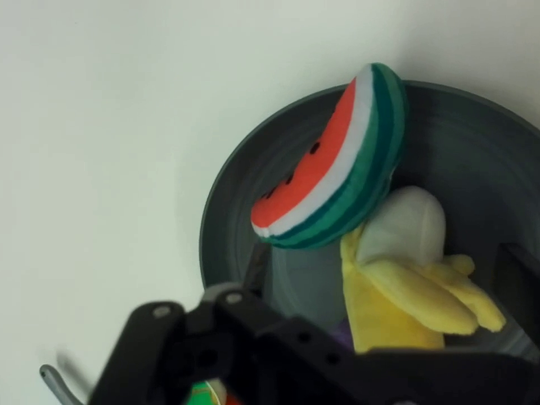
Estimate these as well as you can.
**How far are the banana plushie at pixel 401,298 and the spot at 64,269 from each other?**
33.2 cm

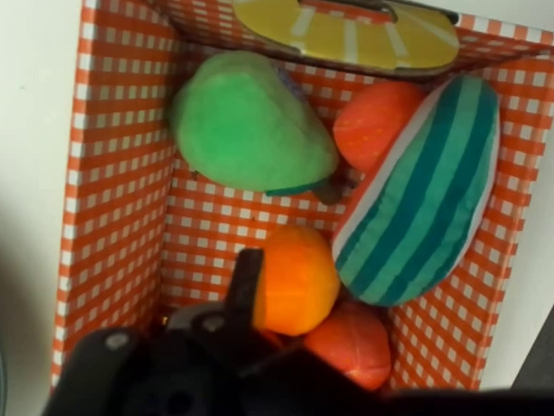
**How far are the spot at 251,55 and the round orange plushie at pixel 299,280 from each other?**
11.2 cm

